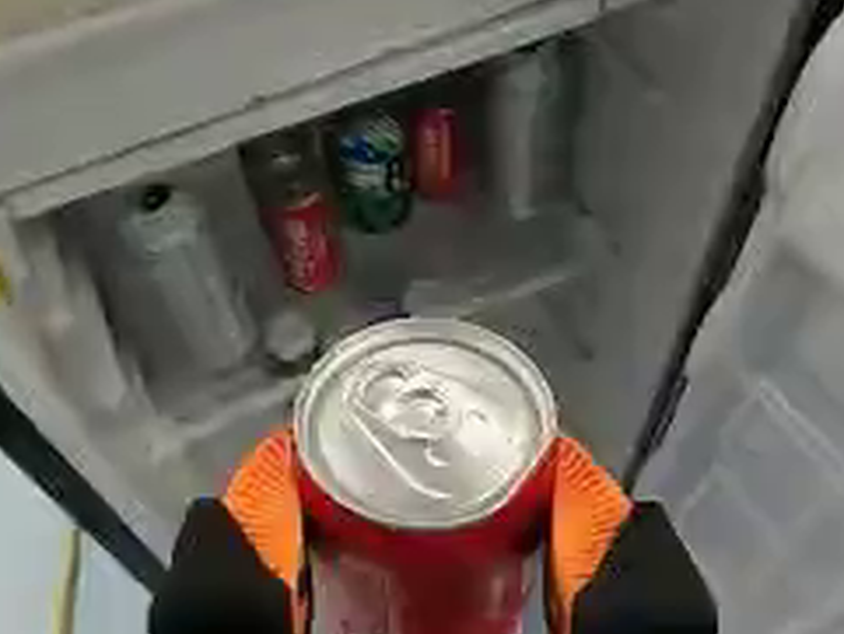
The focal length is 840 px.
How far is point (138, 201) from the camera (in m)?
0.520
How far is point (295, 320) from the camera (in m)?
0.673
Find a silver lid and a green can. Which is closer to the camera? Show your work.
Silver lid: at (422, 418), depth ≈ 16.9 cm
Green can: at (369, 155), depth ≈ 62.8 cm
Depths: 16.9 < 62.8
Closer to the camera: silver lid
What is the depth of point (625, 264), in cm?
68.0
